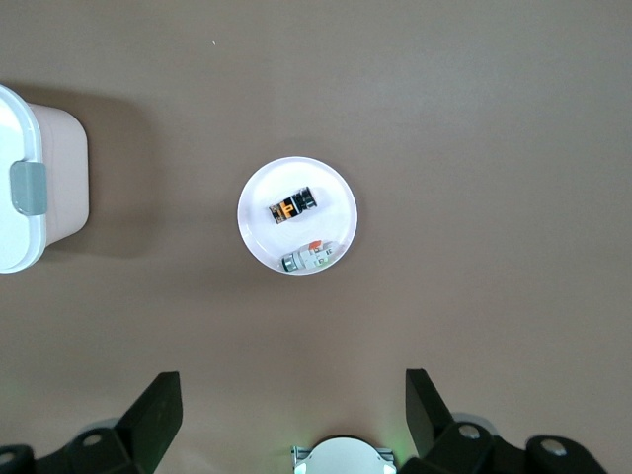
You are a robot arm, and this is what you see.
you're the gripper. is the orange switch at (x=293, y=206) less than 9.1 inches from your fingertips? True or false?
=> false
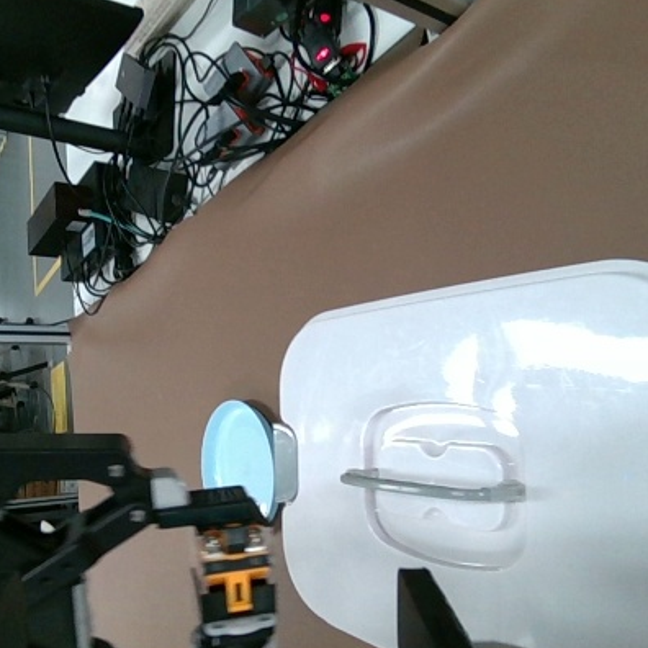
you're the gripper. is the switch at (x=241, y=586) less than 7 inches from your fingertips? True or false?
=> true
